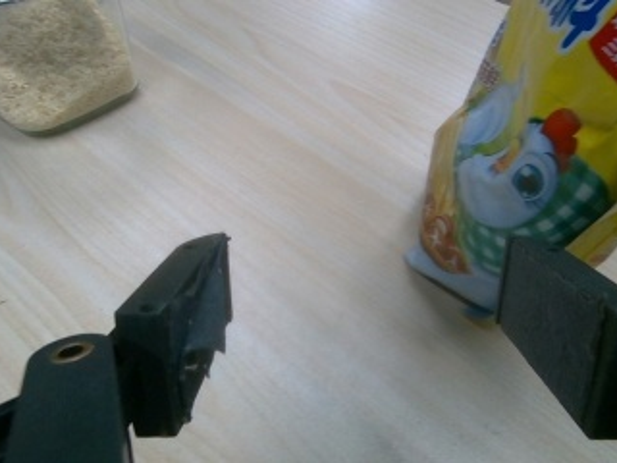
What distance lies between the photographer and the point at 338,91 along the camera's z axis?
0.271 meters

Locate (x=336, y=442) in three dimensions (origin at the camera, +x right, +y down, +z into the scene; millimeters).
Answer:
(10, 73, 144)

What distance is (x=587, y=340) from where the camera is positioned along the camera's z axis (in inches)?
2.70

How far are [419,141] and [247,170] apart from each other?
0.103 meters

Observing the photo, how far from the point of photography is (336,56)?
29.8cm

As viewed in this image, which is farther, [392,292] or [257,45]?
[257,45]

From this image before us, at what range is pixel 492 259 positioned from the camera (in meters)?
0.138

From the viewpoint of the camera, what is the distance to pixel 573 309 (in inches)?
2.84

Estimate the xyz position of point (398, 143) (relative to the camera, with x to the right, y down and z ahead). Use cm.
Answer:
(5.3, -5.2, 24.4)

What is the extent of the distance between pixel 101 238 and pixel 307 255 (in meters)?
0.091

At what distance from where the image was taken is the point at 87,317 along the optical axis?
164mm

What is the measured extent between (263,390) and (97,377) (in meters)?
0.101

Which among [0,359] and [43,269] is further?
[43,269]

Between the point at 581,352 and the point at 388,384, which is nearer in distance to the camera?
the point at 581,352

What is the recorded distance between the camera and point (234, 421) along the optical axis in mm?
145

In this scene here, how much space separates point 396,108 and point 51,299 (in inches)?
8.37

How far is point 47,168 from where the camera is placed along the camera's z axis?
0.685ft
